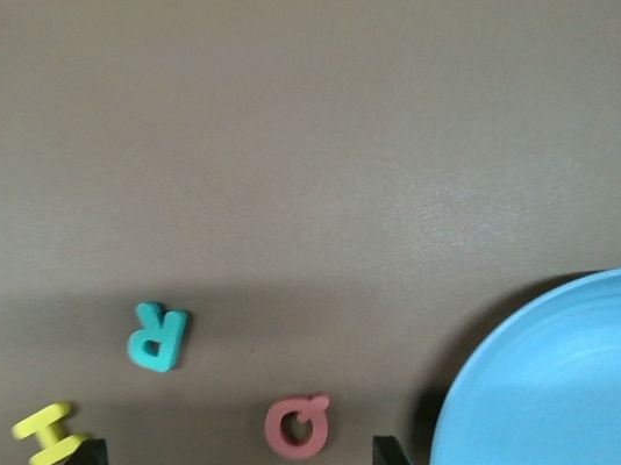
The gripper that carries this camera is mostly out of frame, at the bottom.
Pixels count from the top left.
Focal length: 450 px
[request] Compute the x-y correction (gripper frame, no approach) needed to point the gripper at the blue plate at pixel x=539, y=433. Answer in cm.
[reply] 14.3 to the right and 2.2 down
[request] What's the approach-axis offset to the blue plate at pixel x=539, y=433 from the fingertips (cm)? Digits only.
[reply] 5.2
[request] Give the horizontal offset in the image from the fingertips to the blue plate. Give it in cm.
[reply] 14.3 to the right
